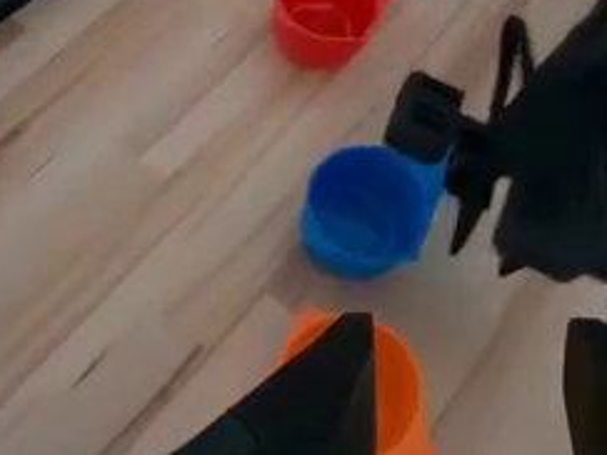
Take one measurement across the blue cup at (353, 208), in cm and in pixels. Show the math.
Real size ≈ 8.1 cm
Endpoints: (307, 195), (427, 230)
Size in the image = √((427 − 307)² + (230 − 195)²) = 125 px
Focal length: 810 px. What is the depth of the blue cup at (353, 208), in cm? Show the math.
Depth = focal length × real size / size in the image = 810 × 8.1 / 125 = 52.5 cm
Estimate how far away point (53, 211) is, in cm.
49.6
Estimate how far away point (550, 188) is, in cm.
36.1
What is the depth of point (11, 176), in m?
0.50
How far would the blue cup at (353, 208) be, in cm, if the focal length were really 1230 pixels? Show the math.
Depth = focal length × real size / size in the image = 1230 × 8.1 / 125 = 79.7 cm
